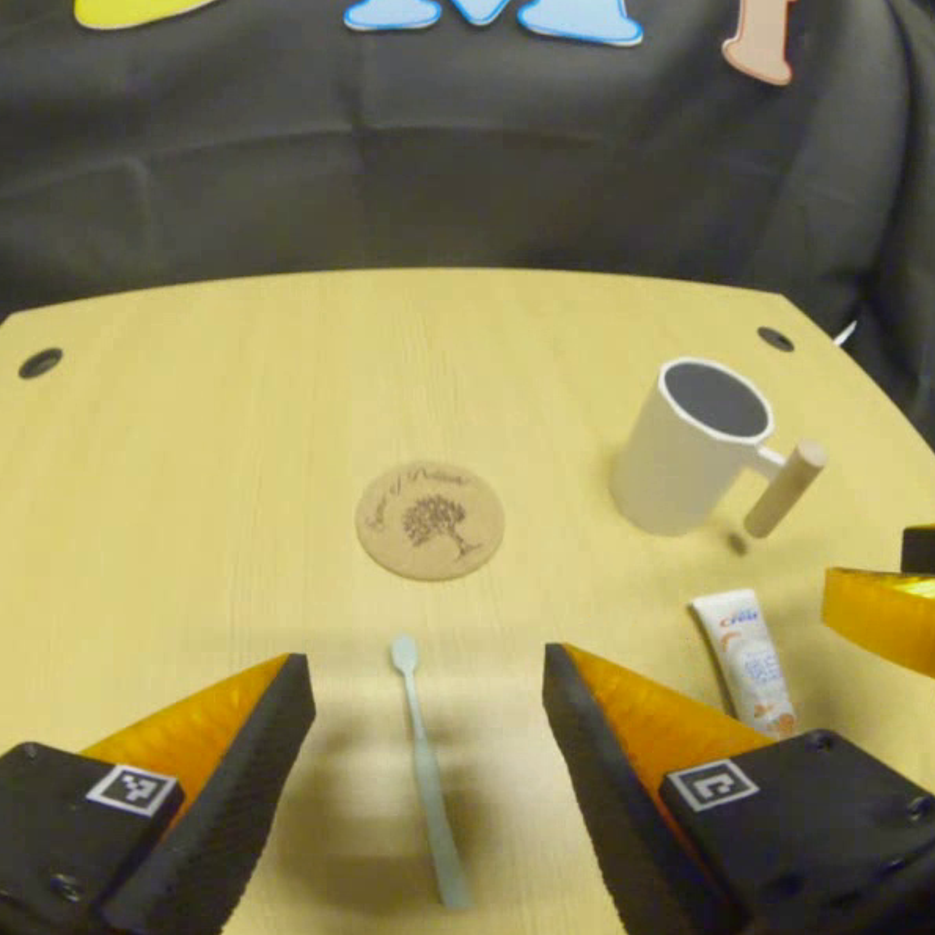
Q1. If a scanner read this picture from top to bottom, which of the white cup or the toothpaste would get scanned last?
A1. The toothpaste.

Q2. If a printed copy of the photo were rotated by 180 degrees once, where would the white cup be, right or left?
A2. Left.

